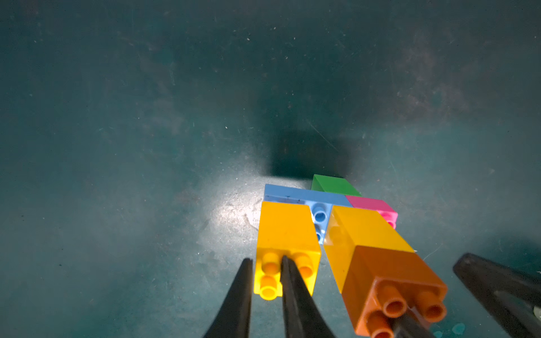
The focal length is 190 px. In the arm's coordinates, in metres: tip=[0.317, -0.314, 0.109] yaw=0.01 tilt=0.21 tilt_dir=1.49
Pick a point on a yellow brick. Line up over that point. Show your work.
Yellow brick: at (285, 225)
Spot straight below the gripper: (268, 272)
Gap right in the image ≈ 0.010 m
Gap up in the image ≈ 0.016 m
Image right, in the arm's axes = (cos(yaw), sin(yaw)) = (cos(0.01), sin(0.01)) = (1.000, 0.010)
Image up, in the arm's axes = (-sin(yaw), cos(yaw)) = (-0.010, 1.000)
Move = gap right × image right + gap up × image up = 0.010 × (1.000, 0.010) + 0.016 × (-0.010, 1.000) = (0.010, 0.016) m
New position = tip + move = (0.317, -0.314) + (0.010, 0.016) = (0.327, -0.298) m
Distance to move = √(0.010² + 0.016²) = 0.019 m
Lined up to begin with (within 0.02 m)? 0.019 < 0.02, so yes
